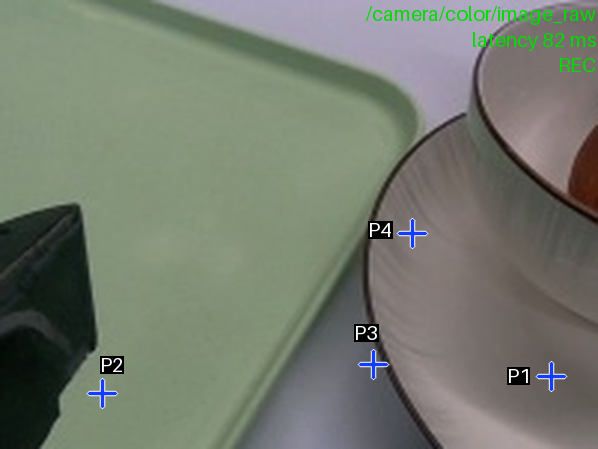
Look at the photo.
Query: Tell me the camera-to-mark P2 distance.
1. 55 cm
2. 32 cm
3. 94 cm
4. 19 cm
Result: 4. 19 cm
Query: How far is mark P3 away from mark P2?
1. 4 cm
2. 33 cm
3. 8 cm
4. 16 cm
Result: 3. 8 cm
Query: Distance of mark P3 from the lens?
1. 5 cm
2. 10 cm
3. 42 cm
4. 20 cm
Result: 4. 20 cm
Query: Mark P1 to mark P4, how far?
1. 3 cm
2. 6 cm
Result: 2. 6 cm
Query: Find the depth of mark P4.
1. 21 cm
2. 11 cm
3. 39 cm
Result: 1. 21 cm
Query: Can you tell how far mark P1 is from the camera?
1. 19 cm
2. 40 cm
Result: 1. 19 cm
